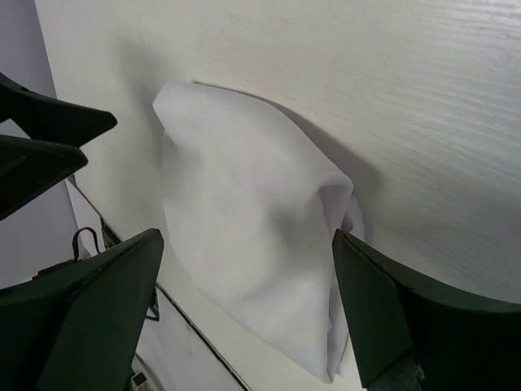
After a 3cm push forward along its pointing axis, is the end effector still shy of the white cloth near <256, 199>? yes
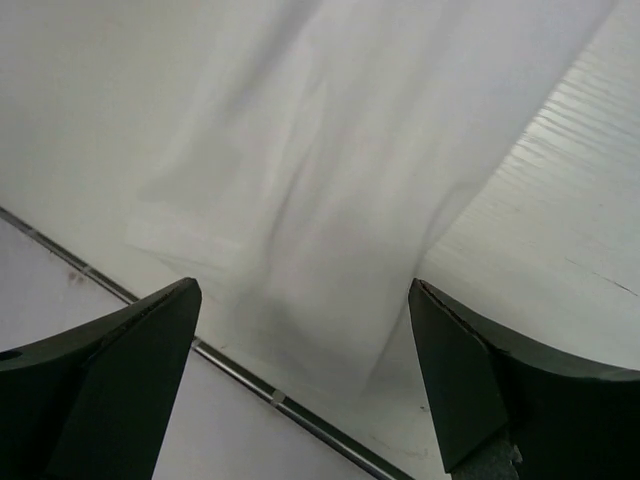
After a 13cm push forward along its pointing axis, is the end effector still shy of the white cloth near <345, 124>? no
